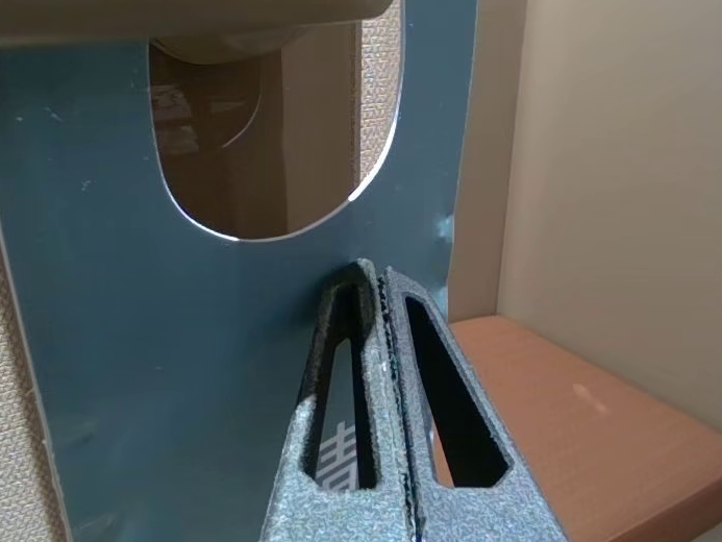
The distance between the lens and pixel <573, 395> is 0.874 m.
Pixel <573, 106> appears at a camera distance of 0.918 m.
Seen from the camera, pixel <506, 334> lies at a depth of 1.026 m.
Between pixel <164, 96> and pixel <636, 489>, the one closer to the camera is pixel <164, 96>.
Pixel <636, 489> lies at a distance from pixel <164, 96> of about 0.719 m.
